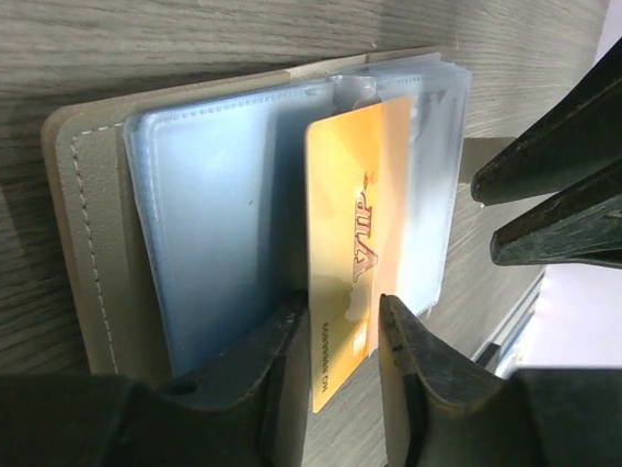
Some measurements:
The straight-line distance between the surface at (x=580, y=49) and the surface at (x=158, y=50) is 44.1 cm.
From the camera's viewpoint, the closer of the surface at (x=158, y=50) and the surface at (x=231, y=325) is the surface at (x=158, y=50).
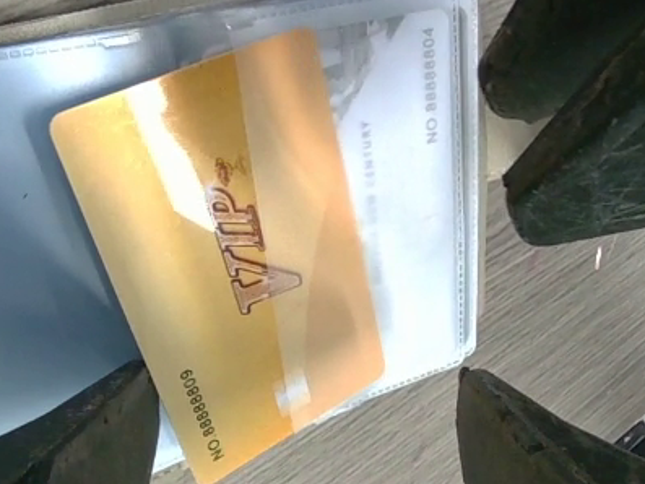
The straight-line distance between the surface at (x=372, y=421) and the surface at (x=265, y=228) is 8.9 cm.
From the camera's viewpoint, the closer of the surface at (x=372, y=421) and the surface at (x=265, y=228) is the surface at (x=265, y=228).
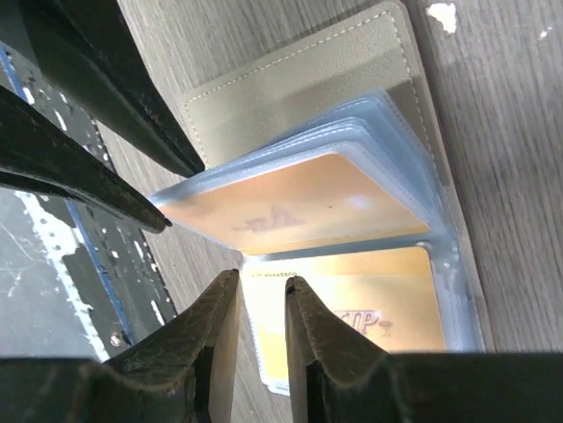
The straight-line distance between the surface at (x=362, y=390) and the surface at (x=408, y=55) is 12.5 cm.
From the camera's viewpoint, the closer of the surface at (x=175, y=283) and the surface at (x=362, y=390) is the surface at (x=362, y=390).
